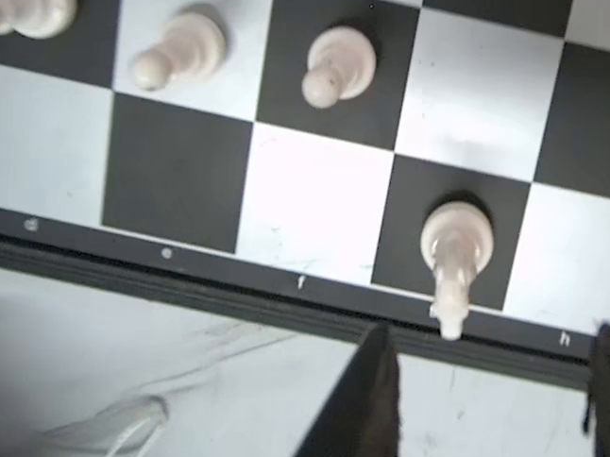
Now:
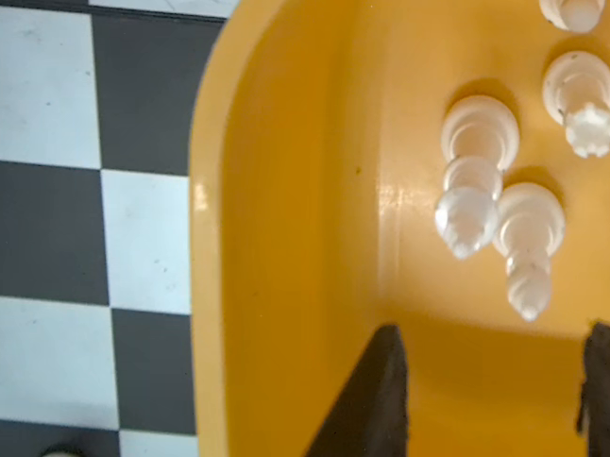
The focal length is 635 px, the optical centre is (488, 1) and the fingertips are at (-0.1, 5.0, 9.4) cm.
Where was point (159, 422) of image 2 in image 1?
[568, 179]
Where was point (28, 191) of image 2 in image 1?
out of view
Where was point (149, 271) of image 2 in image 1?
out of view
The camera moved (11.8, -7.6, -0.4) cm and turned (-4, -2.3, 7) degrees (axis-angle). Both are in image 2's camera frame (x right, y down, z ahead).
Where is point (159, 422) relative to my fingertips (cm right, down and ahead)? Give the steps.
Same point in image 1: (568, 179)
Lens distortion: small
Without the rotation = (568, 179) rotated by (4, 2.3, -7) degrees = (611, 121)
Shift in x = 611 - 159 = 452 px
Pixels from centre = 611 - 488 = 123 px
Depth = (focal length · move right - pixels from centre · move ahead) / shift = (635 · 11.8 - 123 · (-0.4)) / 452 = (7493 - (-49.2)) / 452 = 7542.2 / 452 = 16.7 cm
Right of the camera ≈ -8.7 cm
Down from the camera ≈ 10.4 cm
Offset = (right, down, depth) - fingertips = (-8.7, 10.4, 16.7) - (-0.1, 5.0, 9.4) = (-8.6, 5.4, 7.3) cm
Would closing now pinch that exact spot? no
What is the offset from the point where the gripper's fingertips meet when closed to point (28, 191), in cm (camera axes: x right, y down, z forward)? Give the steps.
Same point in image 1: out of view, so can't triangulate
Depth ≈ 15.1 cm
Right of the camera ≈ -10.9 cm
Down from the camera ≈ 4.3 cm
Offset = (right, down, depth) - fingertips = (-10.9, 4.3, 15.1) - (-0.1, 5.0, 9.4) = (-10.8, -0.7, 5.7) cm
Would closing now pinch that exact spot? no
